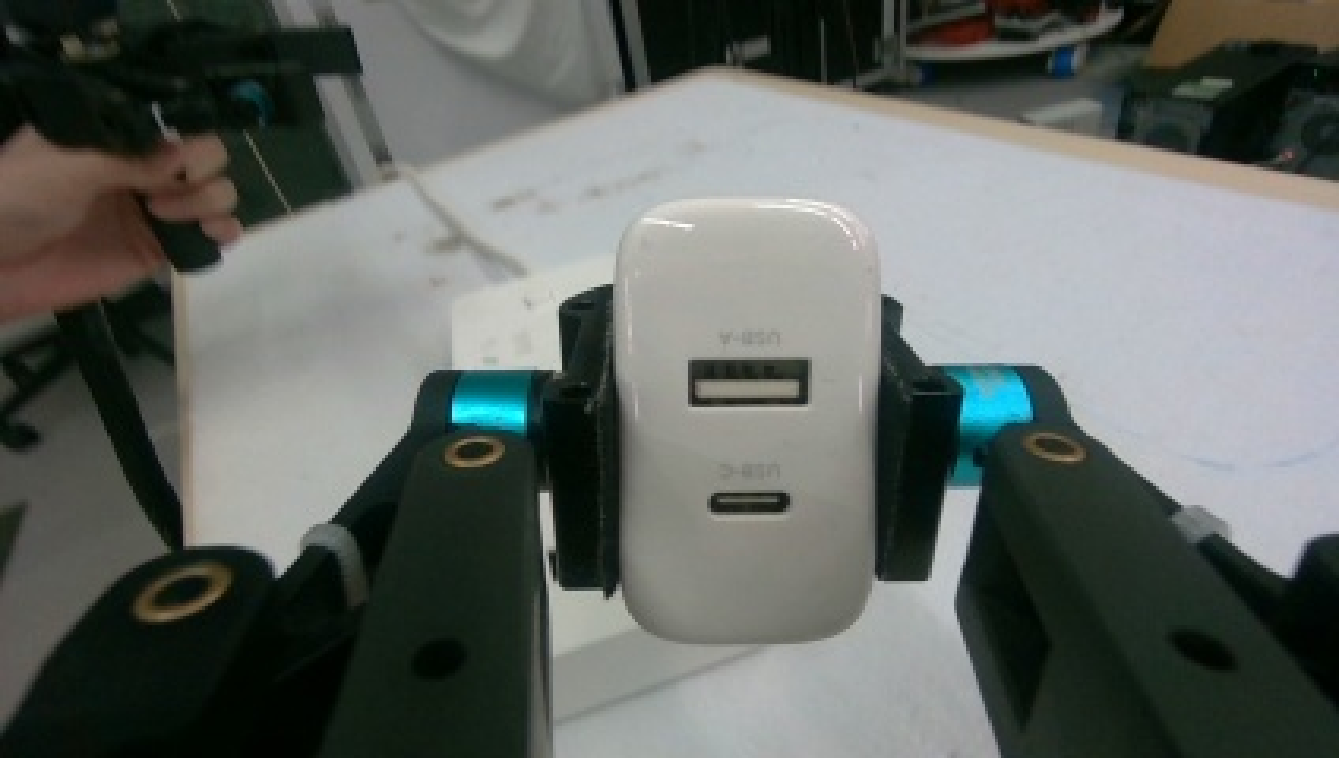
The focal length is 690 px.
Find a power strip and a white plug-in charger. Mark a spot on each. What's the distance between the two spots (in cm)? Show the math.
Power strip: at (611, 661), depth ~ 18.1 cm
White plug-in charger: at (746, 276), depth ~ 8.7 cm
Difference in the image plane ~ 9.1 cm
Depth difference = 18.1 - 8.7 = 9.4 cm
Straight-line distance = sqrt(difference in the image plane**2 + depth difference**2) = sqrt(9.1**2 + 9.4**2) = 13.1 cm
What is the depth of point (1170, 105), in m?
1.301
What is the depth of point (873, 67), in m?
2.488
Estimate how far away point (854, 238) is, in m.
0.087
